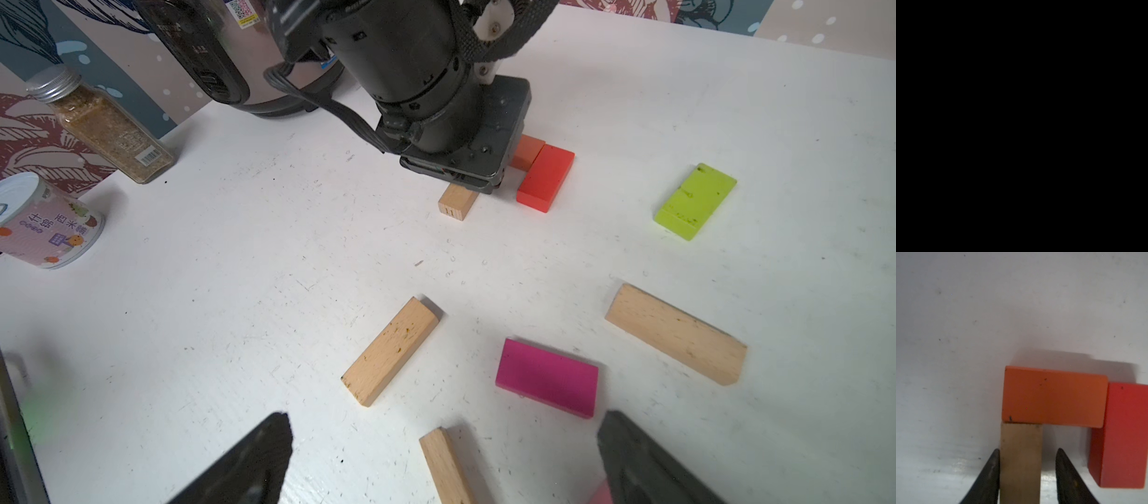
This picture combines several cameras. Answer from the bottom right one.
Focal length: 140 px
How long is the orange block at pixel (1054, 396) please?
around 2.3 in
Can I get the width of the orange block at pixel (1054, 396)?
around 1.1 in
